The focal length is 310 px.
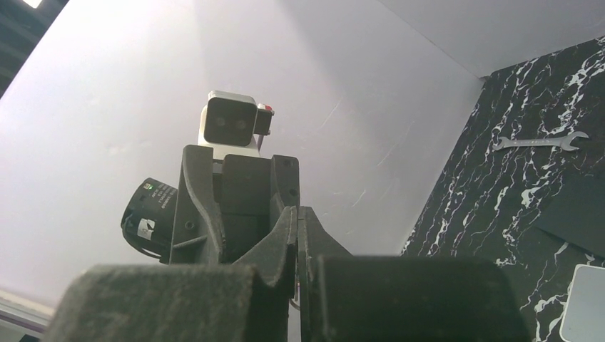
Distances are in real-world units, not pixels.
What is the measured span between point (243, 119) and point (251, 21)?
0.570 metres

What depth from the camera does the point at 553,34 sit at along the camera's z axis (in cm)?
64.1

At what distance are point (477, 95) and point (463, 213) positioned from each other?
36.7 centimetres

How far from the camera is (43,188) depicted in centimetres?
65.6

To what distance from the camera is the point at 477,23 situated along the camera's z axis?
0.718 metres

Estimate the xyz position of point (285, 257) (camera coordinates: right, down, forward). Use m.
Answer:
(-0.005, 0.023, 0.084)

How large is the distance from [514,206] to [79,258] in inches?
35.57

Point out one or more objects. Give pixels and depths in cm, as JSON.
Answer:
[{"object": "silver wrench", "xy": [543, 142], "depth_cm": 57.8}]

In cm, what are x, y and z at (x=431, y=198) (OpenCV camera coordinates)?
(32.9, 6.2, 78.7)

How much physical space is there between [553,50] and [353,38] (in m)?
0.447

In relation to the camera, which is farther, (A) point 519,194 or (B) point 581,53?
(B) point 581,53

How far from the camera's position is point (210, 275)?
3.3 cm

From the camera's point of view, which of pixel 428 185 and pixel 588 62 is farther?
pixel 428 185

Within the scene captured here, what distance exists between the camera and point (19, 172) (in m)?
0.644

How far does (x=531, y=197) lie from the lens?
545 mm

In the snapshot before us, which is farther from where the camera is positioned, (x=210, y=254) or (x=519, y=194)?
(x=519, y=194)

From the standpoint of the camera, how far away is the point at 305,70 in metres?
0.773

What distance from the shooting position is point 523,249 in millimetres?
512
